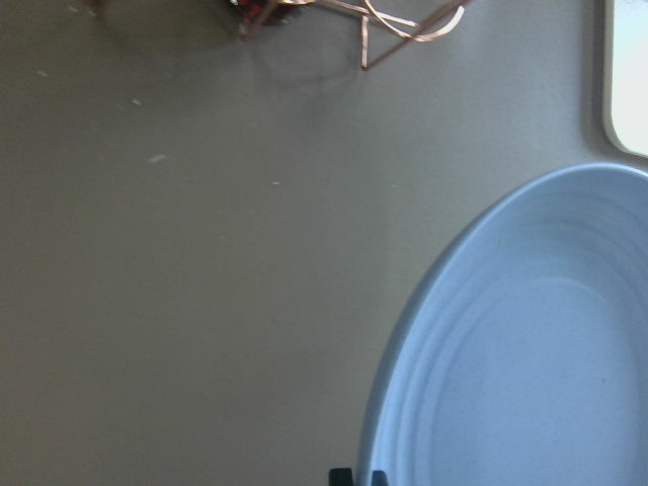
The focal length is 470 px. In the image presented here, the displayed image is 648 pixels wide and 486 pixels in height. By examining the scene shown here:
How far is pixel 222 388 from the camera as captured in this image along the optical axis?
0.292 meters

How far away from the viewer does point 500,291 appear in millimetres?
202

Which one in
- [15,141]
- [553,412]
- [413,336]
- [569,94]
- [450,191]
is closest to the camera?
[413,336]

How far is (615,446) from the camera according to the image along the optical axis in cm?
22.2

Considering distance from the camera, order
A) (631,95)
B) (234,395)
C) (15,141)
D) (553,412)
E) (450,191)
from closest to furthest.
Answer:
(553,412), (15,141), (234,395), (450,191), (631,95)

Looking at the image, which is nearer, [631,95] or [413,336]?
[413,336]

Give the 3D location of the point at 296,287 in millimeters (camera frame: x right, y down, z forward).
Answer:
(-19, 28, 315)

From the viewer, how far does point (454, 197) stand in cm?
37.4

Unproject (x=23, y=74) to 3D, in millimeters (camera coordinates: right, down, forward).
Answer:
(-161, -92, 251)

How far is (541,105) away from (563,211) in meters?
0.254

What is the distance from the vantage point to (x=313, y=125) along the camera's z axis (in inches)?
12.72

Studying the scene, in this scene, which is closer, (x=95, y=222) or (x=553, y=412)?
(x=553, y=412)

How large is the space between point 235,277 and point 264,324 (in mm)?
36

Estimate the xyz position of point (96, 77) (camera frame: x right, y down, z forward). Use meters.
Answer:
(-0.129, -0.095, 0.266)

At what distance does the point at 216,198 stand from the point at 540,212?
185mm

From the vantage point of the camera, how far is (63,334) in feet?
0.832

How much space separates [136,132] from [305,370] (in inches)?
7.21

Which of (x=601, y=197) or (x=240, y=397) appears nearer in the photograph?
(x=601, y=197)

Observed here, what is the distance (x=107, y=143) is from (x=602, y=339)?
277mm

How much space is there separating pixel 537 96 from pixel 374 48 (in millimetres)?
168

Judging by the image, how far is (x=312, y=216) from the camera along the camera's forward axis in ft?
1.053

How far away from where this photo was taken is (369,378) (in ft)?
1.110

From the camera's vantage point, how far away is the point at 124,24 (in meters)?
0.273
